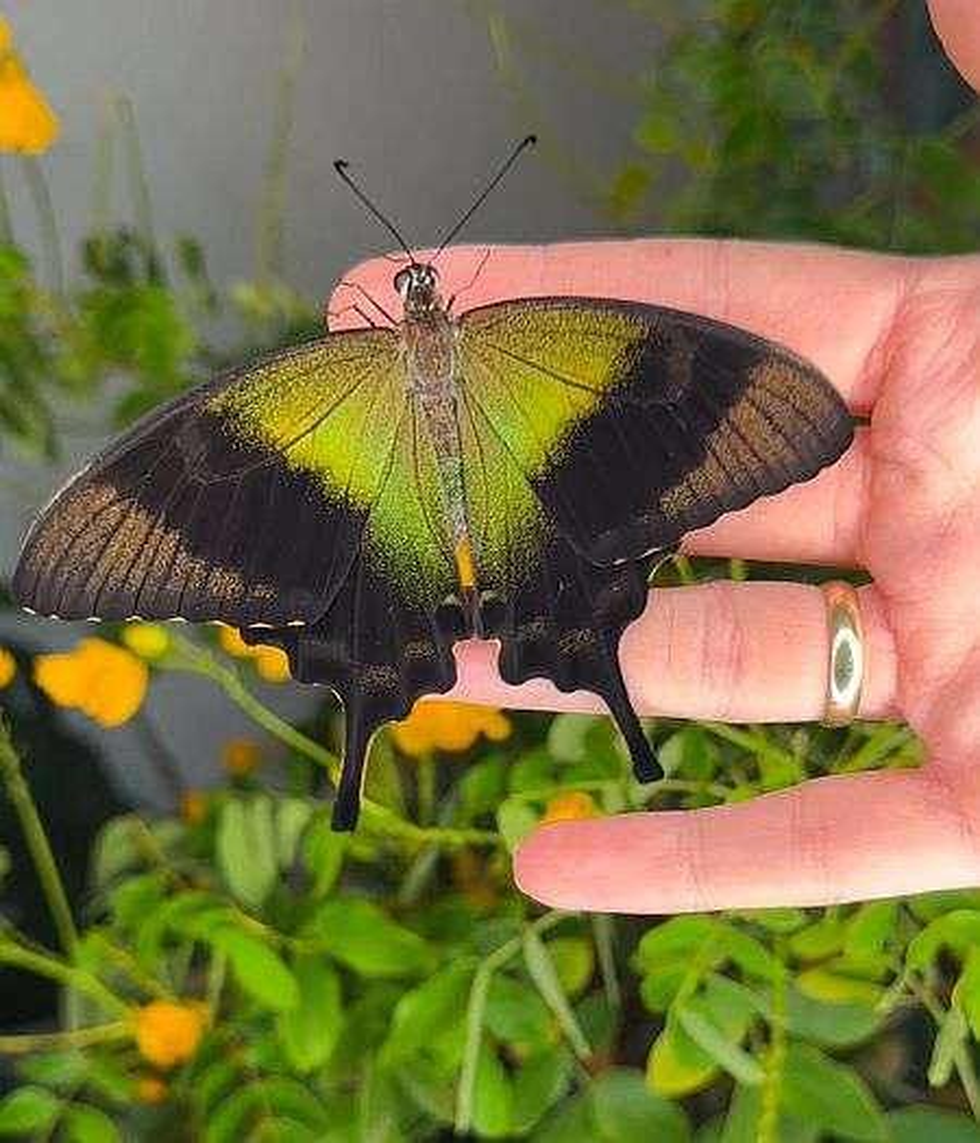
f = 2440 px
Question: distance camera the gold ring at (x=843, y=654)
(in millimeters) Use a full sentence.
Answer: From where the picture was taken, the gold ring at (x=843, y=654) is about 341 millimeters away.

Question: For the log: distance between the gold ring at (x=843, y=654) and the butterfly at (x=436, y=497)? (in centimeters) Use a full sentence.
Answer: A straight line from the gold ring at (x=843, y=654) to the butterfly at (x=436, y=497) would be 6.4 centimeters long.

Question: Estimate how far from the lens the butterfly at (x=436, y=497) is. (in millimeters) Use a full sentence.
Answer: Along the camera's viewing axis, the butterfly at (x=436, y=497) is 320 millimeters out.

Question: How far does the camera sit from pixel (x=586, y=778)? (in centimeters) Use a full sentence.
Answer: Pixel (x=586, y=778) lies at roughly 35.3 centimeters from the camera.

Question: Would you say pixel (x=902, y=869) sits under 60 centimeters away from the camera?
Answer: yes

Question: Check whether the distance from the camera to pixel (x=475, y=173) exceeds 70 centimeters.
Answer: no

